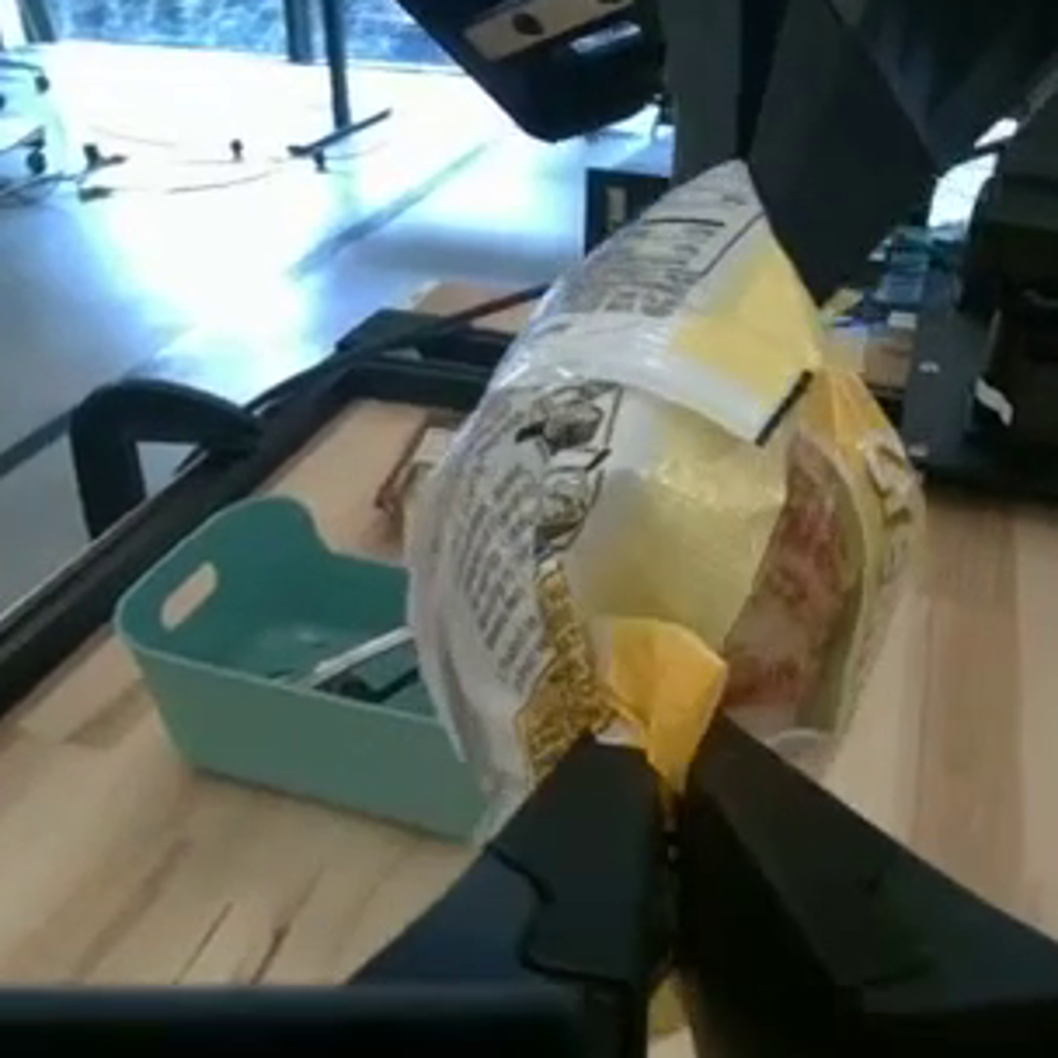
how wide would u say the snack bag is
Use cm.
5 centimeters.
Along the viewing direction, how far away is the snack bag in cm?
10 centimeters.
